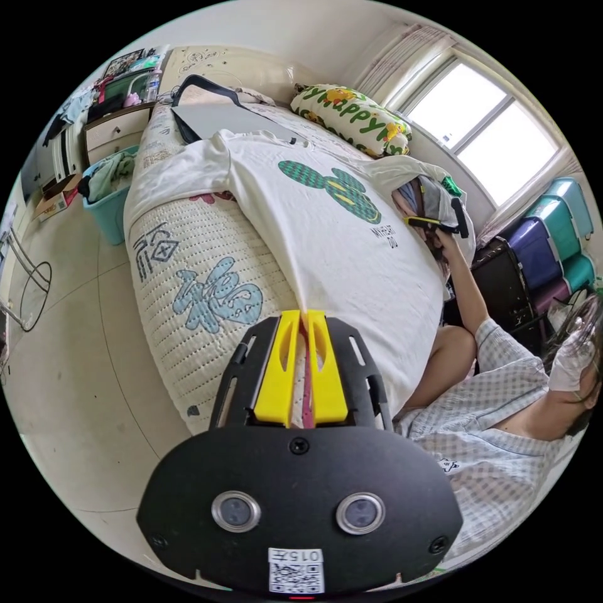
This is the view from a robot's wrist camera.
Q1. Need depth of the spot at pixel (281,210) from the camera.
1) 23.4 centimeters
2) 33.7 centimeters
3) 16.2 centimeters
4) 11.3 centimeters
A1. 1

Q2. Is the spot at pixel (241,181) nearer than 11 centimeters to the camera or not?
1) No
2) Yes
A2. 1

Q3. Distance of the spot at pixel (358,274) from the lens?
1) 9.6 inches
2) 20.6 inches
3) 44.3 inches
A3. 1

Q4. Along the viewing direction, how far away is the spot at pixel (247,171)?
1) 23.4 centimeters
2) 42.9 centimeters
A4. 1

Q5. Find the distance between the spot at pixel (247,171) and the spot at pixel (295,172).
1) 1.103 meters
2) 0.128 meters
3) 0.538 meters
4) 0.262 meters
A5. 2

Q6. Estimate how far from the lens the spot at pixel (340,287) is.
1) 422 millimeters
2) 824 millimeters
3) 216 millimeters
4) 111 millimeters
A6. 3

